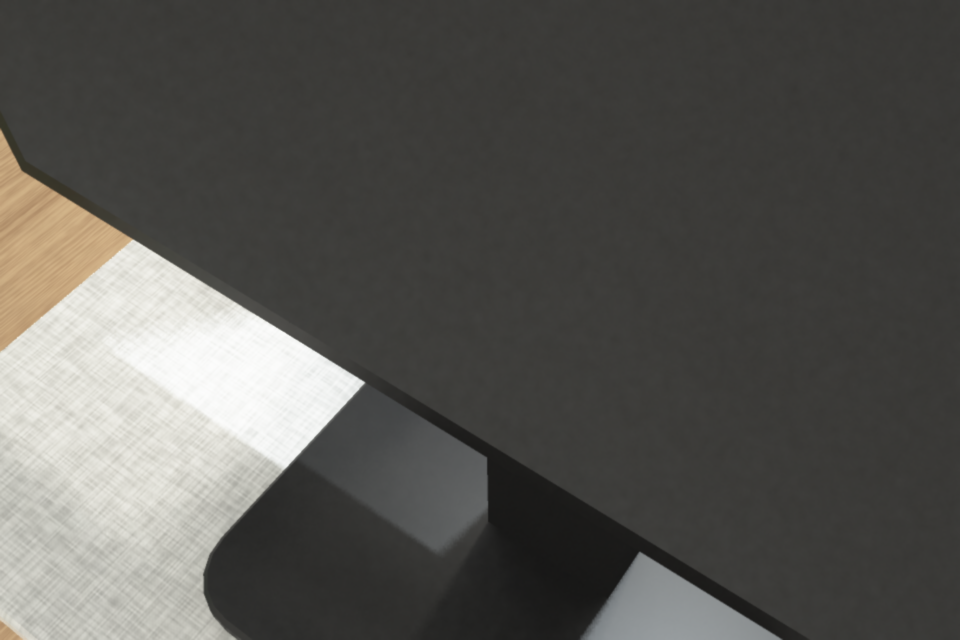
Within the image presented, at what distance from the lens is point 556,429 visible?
1.001 ft

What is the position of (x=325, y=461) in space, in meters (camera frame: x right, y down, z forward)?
(-0.063, 0.058, 0.430)

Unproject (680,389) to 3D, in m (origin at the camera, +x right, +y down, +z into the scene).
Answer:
(0.048, 0.017, 0.253)

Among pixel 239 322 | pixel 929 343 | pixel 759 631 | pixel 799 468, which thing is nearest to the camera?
pixel 929 343

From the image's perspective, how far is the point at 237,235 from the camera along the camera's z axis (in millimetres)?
347

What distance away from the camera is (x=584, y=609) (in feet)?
1.28

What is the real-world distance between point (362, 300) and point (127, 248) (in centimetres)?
23.7

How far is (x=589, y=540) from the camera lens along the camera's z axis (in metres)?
0.37

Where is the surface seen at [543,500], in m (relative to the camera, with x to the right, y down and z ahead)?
(0.022, 0.063, 0.368)

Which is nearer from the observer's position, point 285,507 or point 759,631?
point 759,631

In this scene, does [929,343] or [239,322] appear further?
[239,322]

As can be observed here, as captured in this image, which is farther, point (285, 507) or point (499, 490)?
point (285, 507)

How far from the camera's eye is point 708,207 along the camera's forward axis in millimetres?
205

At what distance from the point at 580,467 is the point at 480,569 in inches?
4.20

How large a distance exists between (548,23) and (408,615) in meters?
0.26

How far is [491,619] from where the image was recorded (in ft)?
1.27

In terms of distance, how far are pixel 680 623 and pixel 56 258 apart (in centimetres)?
114.6

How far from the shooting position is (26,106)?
15.03 inches

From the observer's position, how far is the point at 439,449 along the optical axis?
433mm

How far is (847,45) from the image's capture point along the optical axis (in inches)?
6.41

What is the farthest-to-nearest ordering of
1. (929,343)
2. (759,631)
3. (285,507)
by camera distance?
(285,507), (759,631), (929,343)

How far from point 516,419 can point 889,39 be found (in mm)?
181

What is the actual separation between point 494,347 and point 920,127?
0.491 feet
